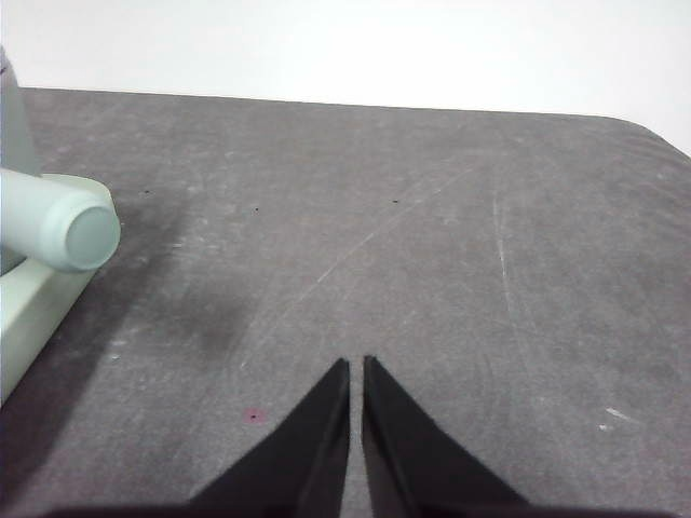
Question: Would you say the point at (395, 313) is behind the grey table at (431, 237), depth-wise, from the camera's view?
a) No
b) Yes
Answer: a) No

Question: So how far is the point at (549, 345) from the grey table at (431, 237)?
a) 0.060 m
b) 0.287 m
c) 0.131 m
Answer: c) 0.131 m

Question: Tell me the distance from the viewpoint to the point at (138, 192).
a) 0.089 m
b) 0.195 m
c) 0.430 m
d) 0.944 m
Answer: c) 0.430 m

